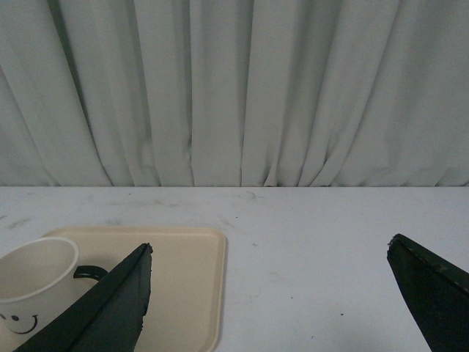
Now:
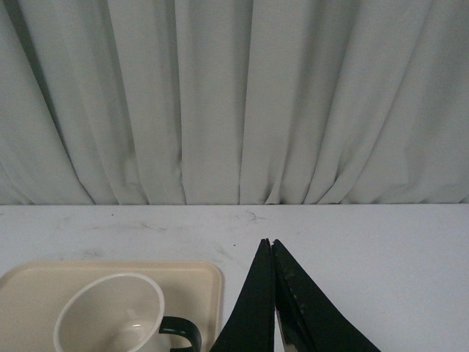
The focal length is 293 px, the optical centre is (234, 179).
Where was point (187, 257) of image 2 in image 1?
[196, 226]
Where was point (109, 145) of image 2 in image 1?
[130, 131]
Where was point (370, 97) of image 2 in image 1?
[351, 89]
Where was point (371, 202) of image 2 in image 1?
[358, 184]
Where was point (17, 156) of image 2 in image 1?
[50, 140]
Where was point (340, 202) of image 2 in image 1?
[330, 185]
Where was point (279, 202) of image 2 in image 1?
[276, 184]
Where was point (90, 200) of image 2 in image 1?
[109, 182]
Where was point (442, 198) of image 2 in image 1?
[419, 181]
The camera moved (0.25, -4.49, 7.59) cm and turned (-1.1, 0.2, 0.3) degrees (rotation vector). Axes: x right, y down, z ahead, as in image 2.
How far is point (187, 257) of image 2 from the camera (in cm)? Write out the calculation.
Same point in image 1: (196, 226)
Lens distortion: small
Without the rotation = (196, 226) rotated by (1.1, -0.2, -0.3) degrees = (195, 220)
Shift in y = 220 - 257 = -37 px
Pixels from centre = 220 - 179 = 41 px
Depth = (focal length * move down - pixels from centre * move ahead) / shift = (293 * (-4.49) - 41 * 7.59) / (-37) = (-1315.57 - 311.19) / (-37) = -1626.76 / (-37) = 44.0 cm
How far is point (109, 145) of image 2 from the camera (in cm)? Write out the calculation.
Same point in image 1: (130, 131)
Lens distortion: small
Without the rotation = (130, 131) rotated by (1.1, -0.2, -0.3) degrees = (128, 126)
Shift in x = 128 - 109 = 19 px
Pixels from centre = 128 - 234 = -106 px
Depth = (focal length * move right - pixels from centre * move ahead) / shift = (293 * 0.25 - (-106) * 7.59) / 19 = (73.25 - (-804.54)) / 19 = 877.79 / 19 = 46.2 cm
